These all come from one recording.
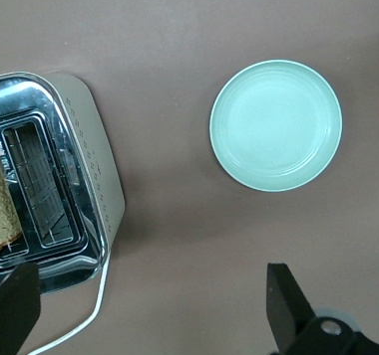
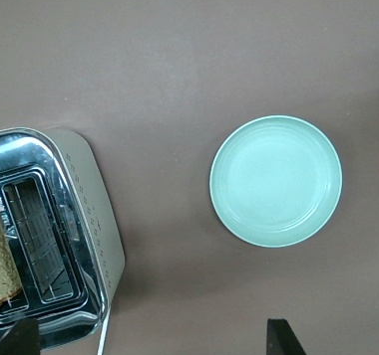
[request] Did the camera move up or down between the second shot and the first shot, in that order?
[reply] Down.
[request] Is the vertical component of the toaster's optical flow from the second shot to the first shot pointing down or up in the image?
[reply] Up.
